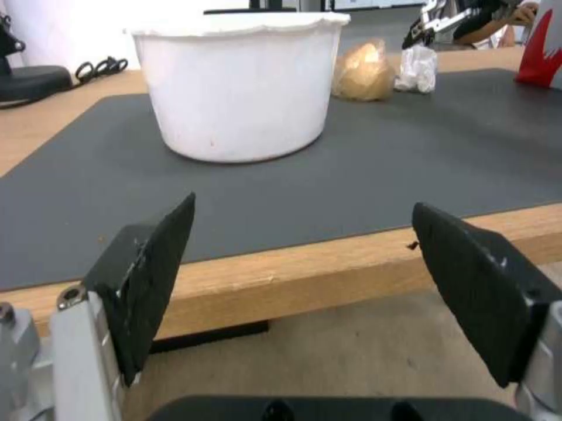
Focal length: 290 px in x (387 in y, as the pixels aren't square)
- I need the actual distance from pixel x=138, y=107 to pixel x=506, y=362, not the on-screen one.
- Roughly 456mm in a straight line.
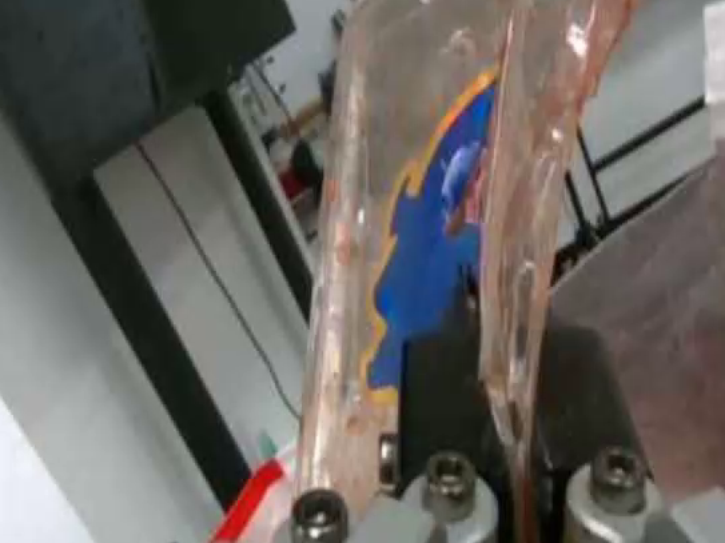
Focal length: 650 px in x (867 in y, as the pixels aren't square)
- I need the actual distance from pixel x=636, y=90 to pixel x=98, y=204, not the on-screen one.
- Roughly 2453mm in a straight line.
